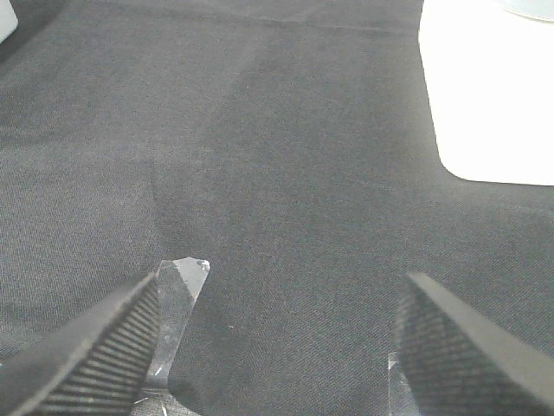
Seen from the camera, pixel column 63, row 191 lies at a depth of 0.44 m.
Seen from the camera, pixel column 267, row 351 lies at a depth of 0.34 m.
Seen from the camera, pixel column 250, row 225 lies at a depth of 0.41 m.
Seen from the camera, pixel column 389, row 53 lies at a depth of 0.59 m.
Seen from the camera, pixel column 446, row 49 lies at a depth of 0.46 m.
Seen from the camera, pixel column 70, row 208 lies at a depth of 0.43 m.
